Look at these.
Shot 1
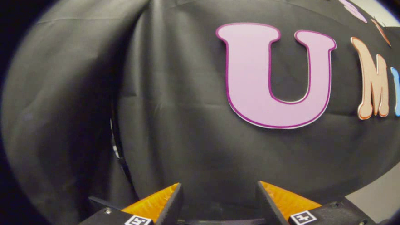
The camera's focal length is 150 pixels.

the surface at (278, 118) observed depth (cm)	28.2
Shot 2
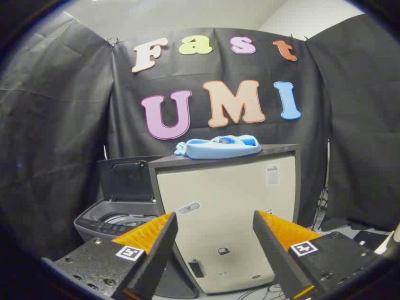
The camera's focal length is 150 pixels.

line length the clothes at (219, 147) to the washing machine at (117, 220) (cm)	62.7
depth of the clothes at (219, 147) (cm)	32.2
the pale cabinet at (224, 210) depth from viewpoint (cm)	35.2
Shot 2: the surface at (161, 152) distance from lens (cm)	87.1
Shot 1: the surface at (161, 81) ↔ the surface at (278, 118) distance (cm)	27.1
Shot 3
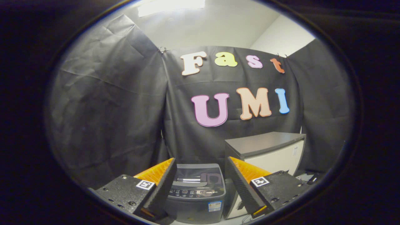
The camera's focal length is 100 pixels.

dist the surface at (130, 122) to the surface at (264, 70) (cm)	112.3
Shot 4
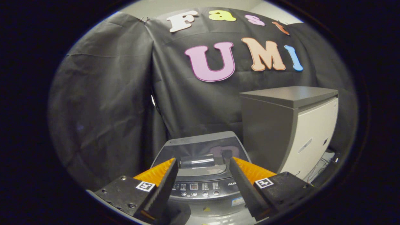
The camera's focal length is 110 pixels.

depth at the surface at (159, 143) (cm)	54.7
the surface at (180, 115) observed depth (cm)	57.1
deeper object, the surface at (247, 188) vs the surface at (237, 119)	surface at (237, 119)
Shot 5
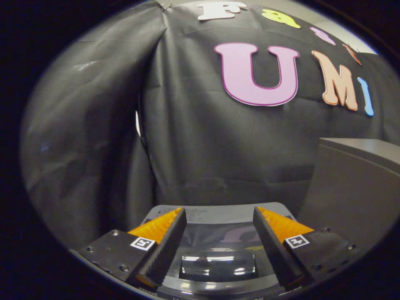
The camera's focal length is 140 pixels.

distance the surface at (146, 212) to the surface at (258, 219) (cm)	35.1
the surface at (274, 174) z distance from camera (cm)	34.1
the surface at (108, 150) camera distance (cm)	27.0
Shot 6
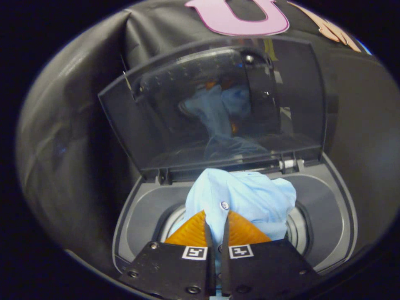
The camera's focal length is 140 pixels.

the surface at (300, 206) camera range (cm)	18.3
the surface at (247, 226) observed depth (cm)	9.0
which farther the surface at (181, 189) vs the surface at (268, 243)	surface at (181, 189)
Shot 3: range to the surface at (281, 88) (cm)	69.8
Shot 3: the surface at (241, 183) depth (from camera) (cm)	7.5
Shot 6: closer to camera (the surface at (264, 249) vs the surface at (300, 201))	surface at (264, 249)
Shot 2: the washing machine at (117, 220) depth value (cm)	57.8
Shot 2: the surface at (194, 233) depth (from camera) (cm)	35.4
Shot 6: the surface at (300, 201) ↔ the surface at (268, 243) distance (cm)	19.6
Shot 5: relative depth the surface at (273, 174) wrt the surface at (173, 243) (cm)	25.4
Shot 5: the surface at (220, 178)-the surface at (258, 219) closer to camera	surface at (258, 219)
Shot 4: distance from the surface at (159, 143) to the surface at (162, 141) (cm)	2.2
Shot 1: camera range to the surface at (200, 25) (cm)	29.6
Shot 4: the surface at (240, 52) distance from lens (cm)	45.4
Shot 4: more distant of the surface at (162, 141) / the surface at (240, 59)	surface at (162, 141)
